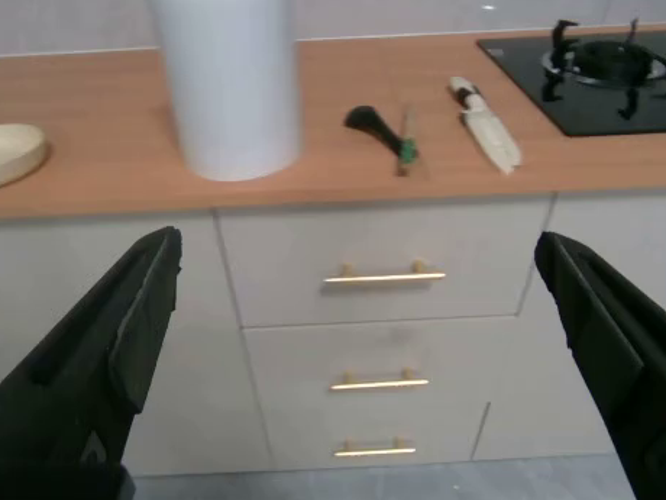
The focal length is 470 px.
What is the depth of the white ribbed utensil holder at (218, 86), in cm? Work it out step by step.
Actual size ≈ 11.6 cm
Endpoints: (171, 89), (297, 82)
Apparent size = sqrt((297 - 171)^2 + (89 - 82)^2) = 126 px
Distance from the camera = focal length * actual size / apparent size = 470 * 11.6 / 126 = 43.3 cm
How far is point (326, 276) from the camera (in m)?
0.54
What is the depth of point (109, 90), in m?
0.68
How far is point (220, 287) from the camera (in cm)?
54.5
